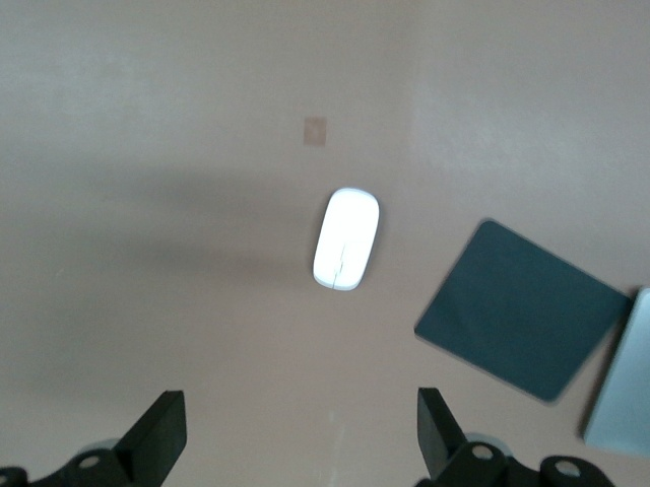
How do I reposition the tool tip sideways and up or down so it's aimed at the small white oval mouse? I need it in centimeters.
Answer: 3.5 cm right and 6.8 cm up.
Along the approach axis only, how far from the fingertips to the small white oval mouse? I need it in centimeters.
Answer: 27.6 cm.
